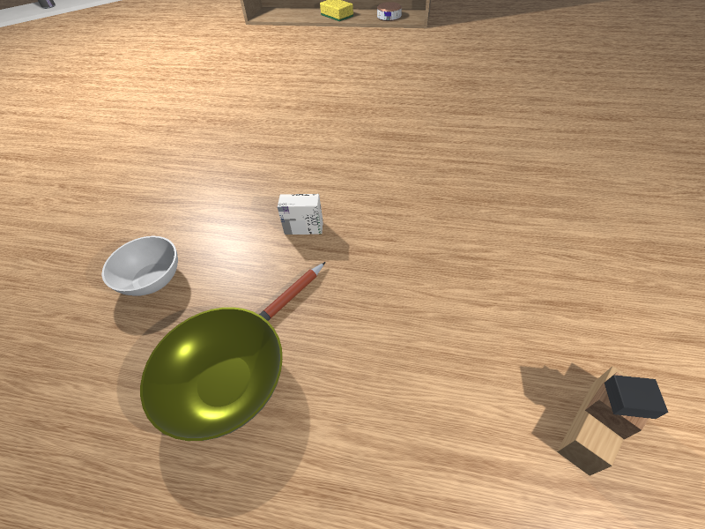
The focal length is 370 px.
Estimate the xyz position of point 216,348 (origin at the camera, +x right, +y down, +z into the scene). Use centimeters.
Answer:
(-19.5, 12.1, 53.6)

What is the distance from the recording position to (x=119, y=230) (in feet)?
2.33

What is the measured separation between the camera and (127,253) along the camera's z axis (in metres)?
0.63

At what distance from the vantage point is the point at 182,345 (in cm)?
52.1

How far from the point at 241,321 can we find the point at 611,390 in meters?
0.45

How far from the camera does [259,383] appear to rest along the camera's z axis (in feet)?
1.64

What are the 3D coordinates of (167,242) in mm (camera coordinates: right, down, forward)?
(-309, -36, 627)

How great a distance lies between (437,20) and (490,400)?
4.361 feet

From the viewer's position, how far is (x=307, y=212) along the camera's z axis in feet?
2.09

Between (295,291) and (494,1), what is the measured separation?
4.794 ft

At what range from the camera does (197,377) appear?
0.51 m

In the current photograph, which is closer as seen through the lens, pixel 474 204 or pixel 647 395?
pixel 647 395

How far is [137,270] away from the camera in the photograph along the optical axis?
637 mm

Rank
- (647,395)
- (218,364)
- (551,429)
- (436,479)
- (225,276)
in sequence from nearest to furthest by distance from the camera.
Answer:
(647,395), (436,479), (551,429), (218,364), (225,276)

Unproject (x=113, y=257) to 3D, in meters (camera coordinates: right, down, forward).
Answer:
(-0.390, -0.011, 0.610)

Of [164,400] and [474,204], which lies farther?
[474,204]

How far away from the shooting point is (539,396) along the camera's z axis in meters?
0.48

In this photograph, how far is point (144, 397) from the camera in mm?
455

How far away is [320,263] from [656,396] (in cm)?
46.3

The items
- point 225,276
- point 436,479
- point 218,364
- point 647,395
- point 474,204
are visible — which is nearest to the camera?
point 647,395

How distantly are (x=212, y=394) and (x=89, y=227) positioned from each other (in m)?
0.46

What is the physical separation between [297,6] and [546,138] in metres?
1.13

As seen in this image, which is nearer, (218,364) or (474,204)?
(218,364)
